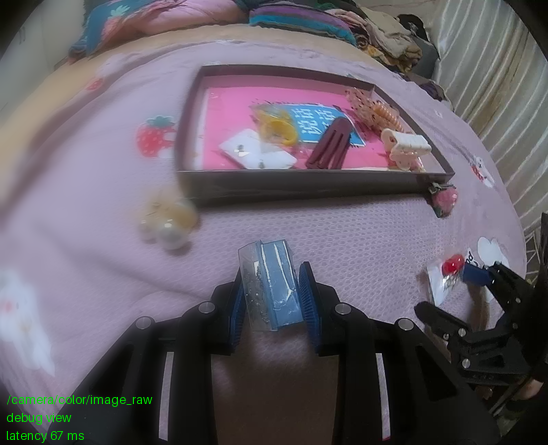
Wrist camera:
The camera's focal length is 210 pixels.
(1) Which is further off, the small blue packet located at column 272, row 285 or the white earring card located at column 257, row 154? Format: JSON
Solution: {"answer": "white earring card"}
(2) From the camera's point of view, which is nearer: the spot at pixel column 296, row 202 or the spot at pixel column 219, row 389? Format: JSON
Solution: {"answer": "spot at pixel column 219, row 389"}
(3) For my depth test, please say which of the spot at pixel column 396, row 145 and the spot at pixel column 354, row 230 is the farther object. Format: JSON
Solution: {"answer": "spot at pixel column 396, row 145"}
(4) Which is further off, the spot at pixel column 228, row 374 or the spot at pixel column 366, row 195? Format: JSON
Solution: {"answer": "spot at pixel column 366, row 195"}
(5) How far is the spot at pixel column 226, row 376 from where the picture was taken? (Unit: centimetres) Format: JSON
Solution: {"answer_cm": 9.7}
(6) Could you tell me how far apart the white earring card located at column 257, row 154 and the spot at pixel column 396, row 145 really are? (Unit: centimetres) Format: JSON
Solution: {"answer_cm": 14.8}
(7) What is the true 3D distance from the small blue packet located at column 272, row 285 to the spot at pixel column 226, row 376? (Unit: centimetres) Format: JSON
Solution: {"answer_cm": 6.9}
